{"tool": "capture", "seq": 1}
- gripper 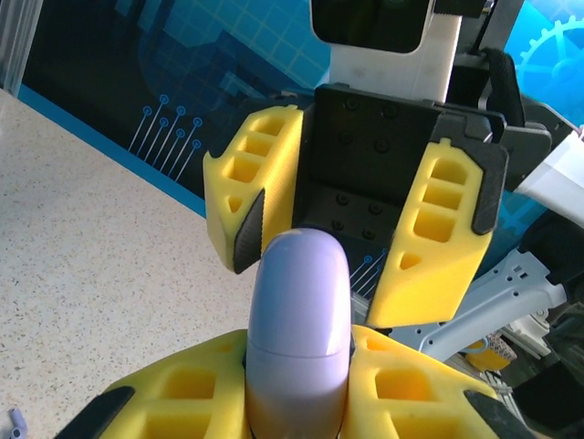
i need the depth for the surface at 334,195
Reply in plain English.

Somewhere near 17.2 cm.

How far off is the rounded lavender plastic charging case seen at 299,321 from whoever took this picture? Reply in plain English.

It's about 6.2 cm away.

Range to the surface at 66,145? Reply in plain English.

The depth is 60.8 cm.

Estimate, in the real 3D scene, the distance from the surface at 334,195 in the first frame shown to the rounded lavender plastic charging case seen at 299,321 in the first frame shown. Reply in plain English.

Best guess: 11.5 cm.

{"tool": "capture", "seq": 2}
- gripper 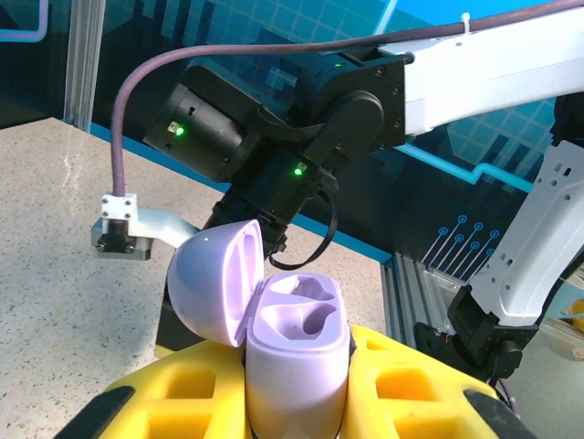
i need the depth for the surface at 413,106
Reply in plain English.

23.6 cm.

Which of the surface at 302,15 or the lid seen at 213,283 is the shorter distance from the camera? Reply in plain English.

The lid seen at 213,283, it seems.

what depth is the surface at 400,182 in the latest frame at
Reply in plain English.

It's roughly 69.9 cm from the lens.

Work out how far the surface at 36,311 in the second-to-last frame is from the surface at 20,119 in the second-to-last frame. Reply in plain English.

It comes to 38.6 cm.

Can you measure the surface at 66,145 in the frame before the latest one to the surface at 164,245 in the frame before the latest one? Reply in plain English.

Estimated: 25.6 cm.

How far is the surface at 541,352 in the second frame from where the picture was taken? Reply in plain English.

Roughly 64.9 cm from the viewpoint.

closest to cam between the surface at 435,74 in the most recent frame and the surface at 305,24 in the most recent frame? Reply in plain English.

The surface at 435,74 in the most recent frame is closer to the camera.

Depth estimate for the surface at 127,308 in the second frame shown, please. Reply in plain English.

Depth: 39.6 cm.

